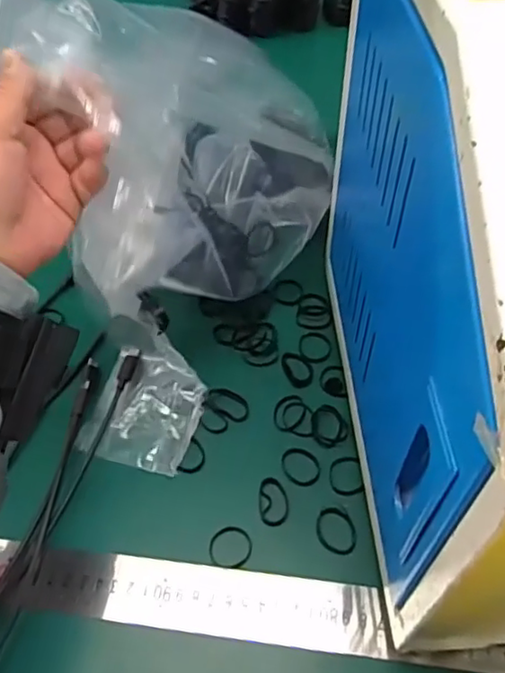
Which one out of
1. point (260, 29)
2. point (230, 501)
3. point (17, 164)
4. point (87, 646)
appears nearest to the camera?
point (17, 164)

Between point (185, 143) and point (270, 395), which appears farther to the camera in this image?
point (185, 143)

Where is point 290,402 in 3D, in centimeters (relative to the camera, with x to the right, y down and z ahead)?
(2.8, 4.8, 44.2)

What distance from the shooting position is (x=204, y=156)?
520mm

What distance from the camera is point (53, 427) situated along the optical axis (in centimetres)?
44.3

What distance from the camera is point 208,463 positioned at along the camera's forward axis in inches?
16.37

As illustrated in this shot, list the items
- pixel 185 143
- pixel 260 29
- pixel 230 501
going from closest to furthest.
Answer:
pixel 230 501 → pixel 185 143 → pixel 260 29

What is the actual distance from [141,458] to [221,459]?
0.181 feet

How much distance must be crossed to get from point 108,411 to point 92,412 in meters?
0.012

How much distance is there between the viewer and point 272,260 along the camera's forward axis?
1.542 feet

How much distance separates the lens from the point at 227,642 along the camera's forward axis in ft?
1.162

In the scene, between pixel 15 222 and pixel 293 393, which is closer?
pixel 15 222

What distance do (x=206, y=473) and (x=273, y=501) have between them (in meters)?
0.049

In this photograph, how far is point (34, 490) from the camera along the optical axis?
0.426 meters

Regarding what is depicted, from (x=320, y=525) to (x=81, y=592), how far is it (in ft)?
0.500

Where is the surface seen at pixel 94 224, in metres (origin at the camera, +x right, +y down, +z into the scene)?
(-0.128, -0.091, 0.489)

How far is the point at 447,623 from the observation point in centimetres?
26.0

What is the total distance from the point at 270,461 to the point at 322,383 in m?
0.075

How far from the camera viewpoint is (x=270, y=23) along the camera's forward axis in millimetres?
782

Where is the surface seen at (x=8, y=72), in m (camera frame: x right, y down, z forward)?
(-0.119, -0.129, 0.293)

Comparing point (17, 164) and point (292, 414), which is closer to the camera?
point (17, 164)

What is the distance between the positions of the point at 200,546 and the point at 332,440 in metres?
0.114

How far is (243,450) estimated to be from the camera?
0.421 meters
